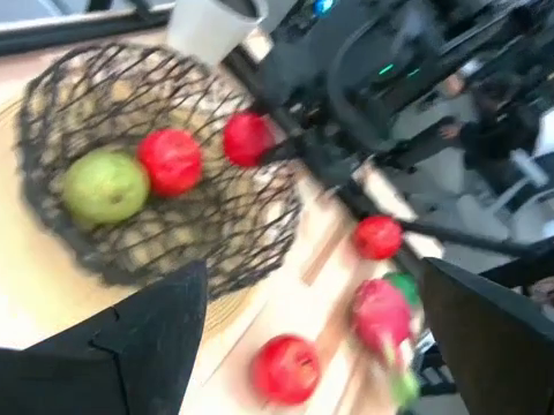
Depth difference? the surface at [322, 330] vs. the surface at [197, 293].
46.3 centimetres
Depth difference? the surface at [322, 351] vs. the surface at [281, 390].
12.8 centimetres
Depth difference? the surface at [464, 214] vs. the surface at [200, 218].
207.9 centimetres
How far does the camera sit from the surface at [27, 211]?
38.8 centimetres
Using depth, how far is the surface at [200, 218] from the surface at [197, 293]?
42.3 centimetres
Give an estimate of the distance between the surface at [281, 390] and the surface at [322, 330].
16.1 centimetres
